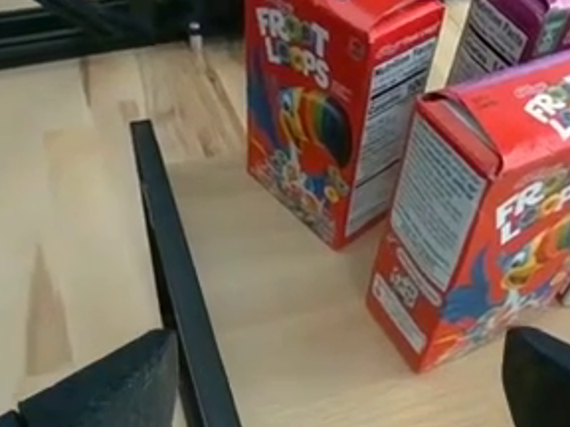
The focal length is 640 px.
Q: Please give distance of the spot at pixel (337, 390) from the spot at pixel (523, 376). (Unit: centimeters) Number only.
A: 18.2
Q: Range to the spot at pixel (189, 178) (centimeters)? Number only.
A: 35.3
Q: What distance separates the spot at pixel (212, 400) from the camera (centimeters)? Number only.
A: 23.8
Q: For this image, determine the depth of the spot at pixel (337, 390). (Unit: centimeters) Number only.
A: 27.3
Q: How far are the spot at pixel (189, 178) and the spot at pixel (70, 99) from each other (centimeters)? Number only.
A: 33.3
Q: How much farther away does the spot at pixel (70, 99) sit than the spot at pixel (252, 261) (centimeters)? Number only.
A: 31.5
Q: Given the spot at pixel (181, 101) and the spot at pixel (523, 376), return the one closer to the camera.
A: spot at pixel (523, 376)
